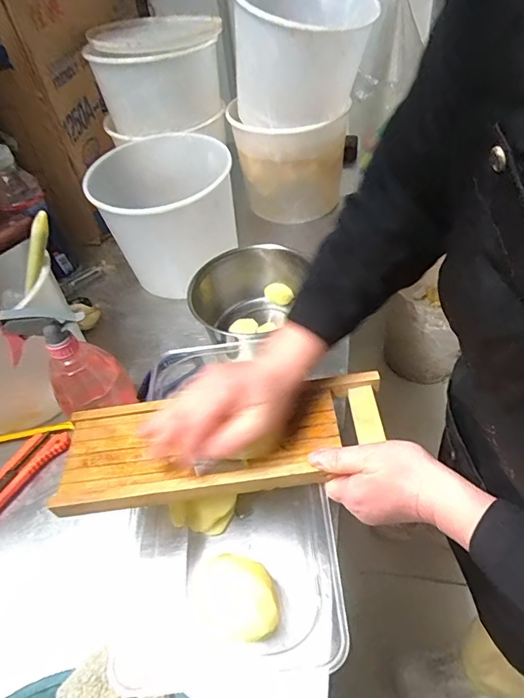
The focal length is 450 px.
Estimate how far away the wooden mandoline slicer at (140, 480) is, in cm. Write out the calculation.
Edge pixels: (63, 469), (383, 425)
Real size ≈ 30.2 cm
Size in pixels = √((383 − 63)² + (469 − 425)²) = 323 px
Depth = focal length × real size / size in pixels = 450 × 30.2 / 323 = 42.1 cm
